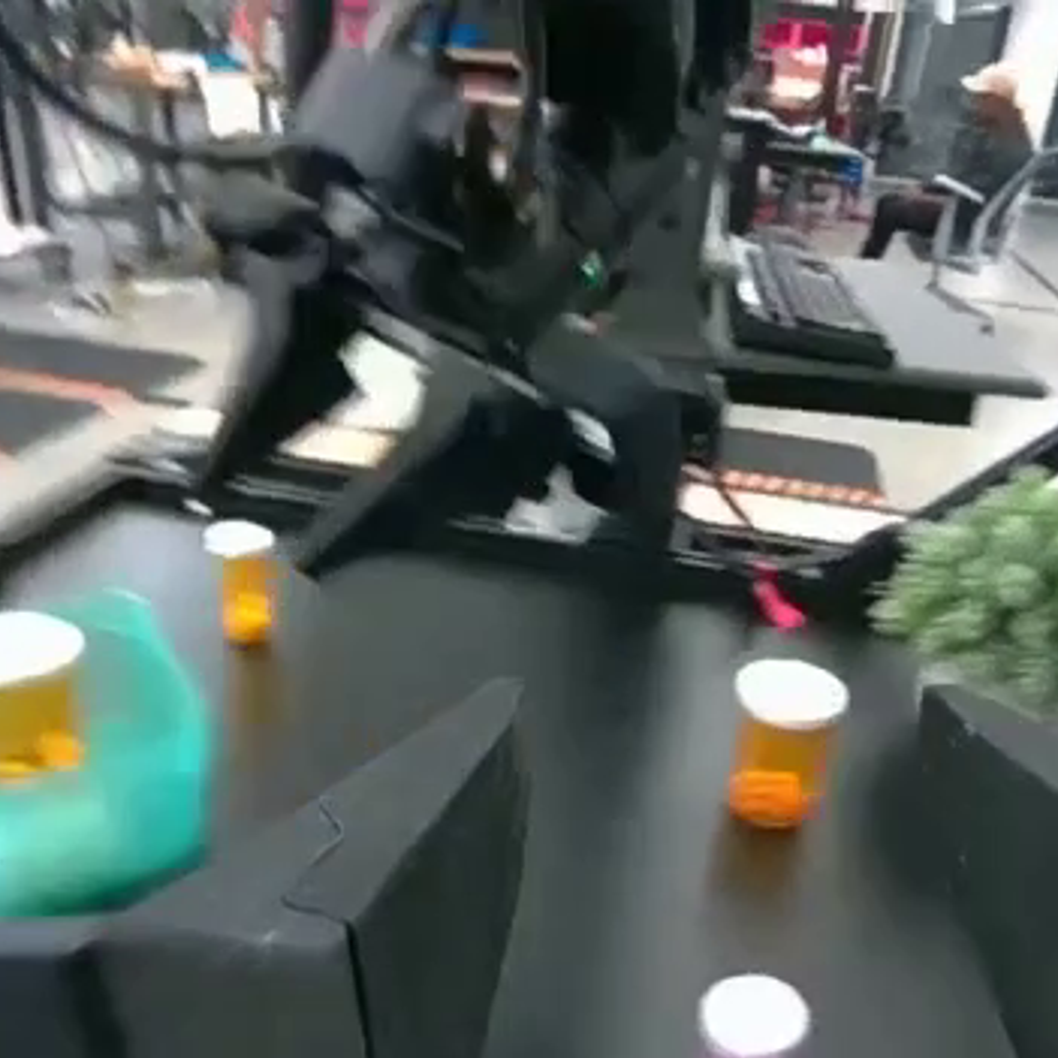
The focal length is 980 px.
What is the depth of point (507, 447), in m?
0.294
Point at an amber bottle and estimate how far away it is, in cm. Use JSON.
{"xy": [785, 739], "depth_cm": 42.2}
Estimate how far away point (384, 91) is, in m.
0.254
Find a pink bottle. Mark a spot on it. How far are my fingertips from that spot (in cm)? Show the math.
Where the fingertips would meet: pixel (732, 722), depth ≈ 11.0 cm
Pink bottle: pixel (746, 1023), depth ≈ 28.3 cm
Forward = object depth − fingertip depth = 28.3 − 11.0 = 17.3 cm
Right of the fingertips ≈ 2.0 cm
Down from the fingertips ≈ 11.8 cm
Straight-line distance = √(forward² + right² + down²) = √(17.3² + 2.0² + 11.8²) = 21.0 cm
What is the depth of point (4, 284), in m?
3.601
